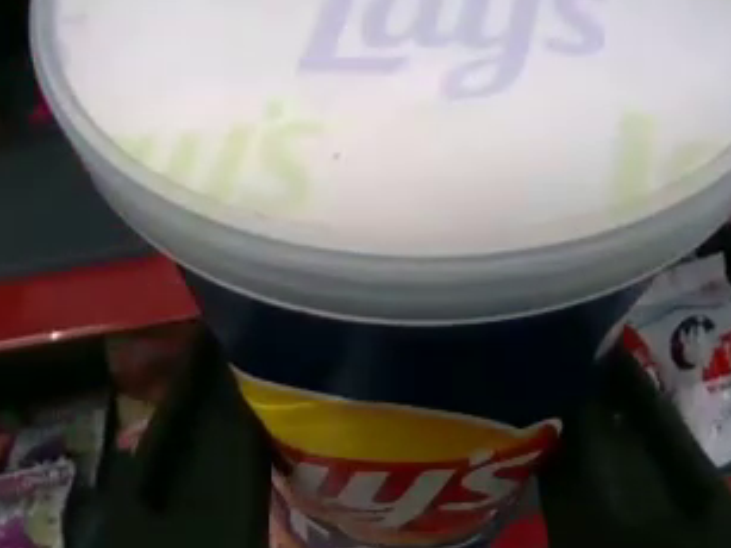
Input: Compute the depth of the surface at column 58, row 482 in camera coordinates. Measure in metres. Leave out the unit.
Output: 0.762
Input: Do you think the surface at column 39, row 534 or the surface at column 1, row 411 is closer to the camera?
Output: surface at column 39, row 534
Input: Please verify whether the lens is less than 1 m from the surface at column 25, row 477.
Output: yes
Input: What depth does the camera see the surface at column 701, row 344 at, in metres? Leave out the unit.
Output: 0.825
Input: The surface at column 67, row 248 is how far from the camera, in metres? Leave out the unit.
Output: 0.441
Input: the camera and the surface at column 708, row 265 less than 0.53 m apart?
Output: no
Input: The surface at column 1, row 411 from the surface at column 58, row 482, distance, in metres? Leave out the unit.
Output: 0.156
